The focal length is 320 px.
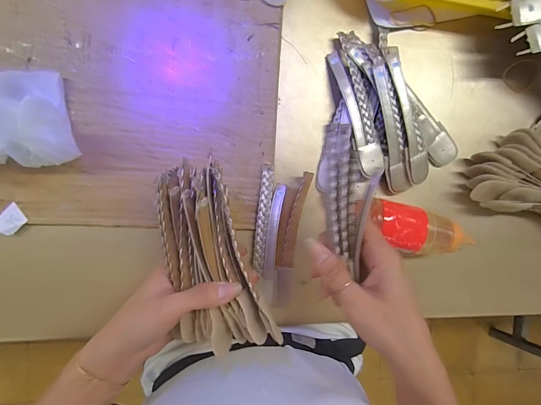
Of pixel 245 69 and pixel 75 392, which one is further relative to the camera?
pixel 245 69

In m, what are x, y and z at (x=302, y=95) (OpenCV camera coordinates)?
(0.035, -0.117, 0.349)

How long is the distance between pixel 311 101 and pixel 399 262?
19.6 centimetres

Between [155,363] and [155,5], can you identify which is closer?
[155,5]

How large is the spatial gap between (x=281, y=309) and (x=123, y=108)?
0.898ft

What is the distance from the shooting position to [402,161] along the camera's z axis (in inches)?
13.71

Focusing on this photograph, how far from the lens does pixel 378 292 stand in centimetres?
24.1

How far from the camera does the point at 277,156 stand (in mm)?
351

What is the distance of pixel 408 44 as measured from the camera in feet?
1.176

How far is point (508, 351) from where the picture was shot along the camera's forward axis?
1273mm

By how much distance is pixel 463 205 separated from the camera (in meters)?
0.388

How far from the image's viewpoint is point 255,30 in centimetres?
33.0

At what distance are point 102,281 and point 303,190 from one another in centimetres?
28.0

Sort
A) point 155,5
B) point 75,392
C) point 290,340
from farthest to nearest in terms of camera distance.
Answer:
1. point 290,340
2. point 155,5
3. point 75,392

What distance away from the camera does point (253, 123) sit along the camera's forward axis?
0.339 m

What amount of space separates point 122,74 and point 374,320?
319 millimetres

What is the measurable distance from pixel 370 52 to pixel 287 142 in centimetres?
12.6

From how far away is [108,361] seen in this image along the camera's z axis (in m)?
0.261

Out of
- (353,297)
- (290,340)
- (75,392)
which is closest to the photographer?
(353,297)

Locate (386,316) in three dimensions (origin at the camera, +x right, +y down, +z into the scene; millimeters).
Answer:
(85, 84, 233)

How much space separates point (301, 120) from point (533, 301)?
362 millimetres

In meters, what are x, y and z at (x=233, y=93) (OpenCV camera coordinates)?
(-0.038, -0.114, 0.333)

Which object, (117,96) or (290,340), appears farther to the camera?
(290,340)
